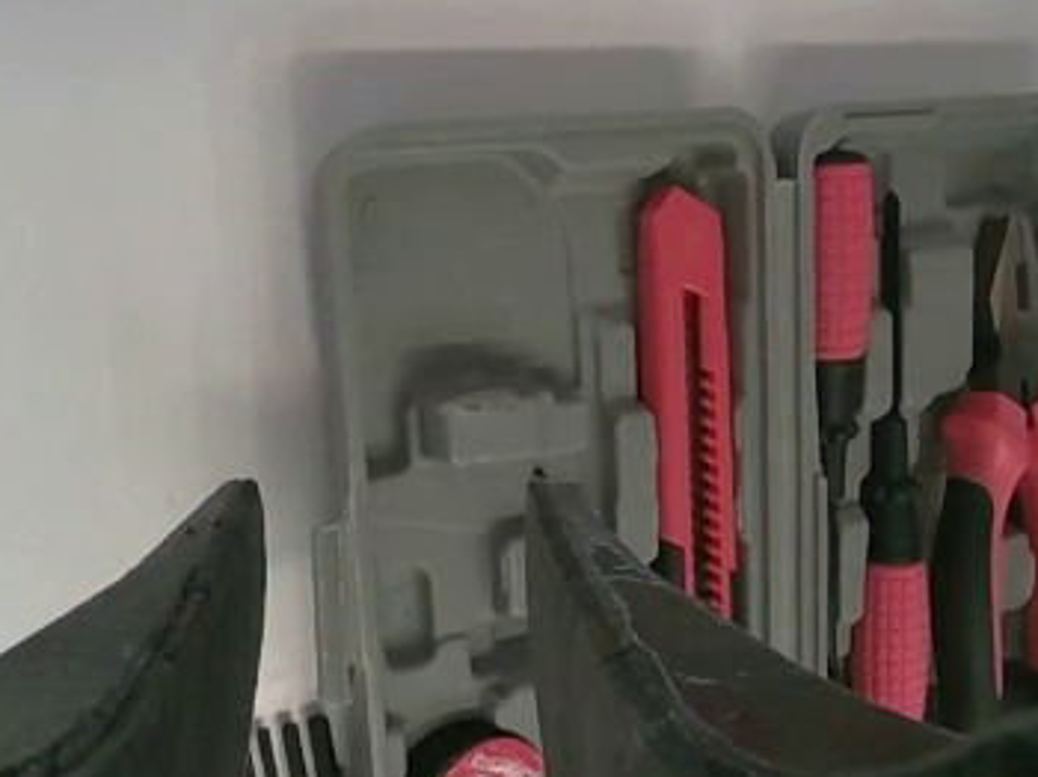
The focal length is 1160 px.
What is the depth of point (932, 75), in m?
0.344
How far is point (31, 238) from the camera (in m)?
0.244
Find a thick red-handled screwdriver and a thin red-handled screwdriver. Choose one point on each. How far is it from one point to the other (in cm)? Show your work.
Thick red-handled screwdriver: pixel (846, 182), depth ≈ 30.5 cm
Thin red-handled screwdriver: pixel (891, 650), depth ≈ 33.8 cm
Offset across the image ≈ 13.5 cm
Depth offset = 33.8 - 30.5 = 3.3 cm
Straight-line distance = √(offset across the image² + depth offset²) = √(13.5² + 3.3²) = 13.9 cm
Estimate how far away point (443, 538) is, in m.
0.285
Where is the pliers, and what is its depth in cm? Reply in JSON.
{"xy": [1015, 425], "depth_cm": 33.7}
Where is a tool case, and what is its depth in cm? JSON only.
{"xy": [475, 241], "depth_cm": 28.3}
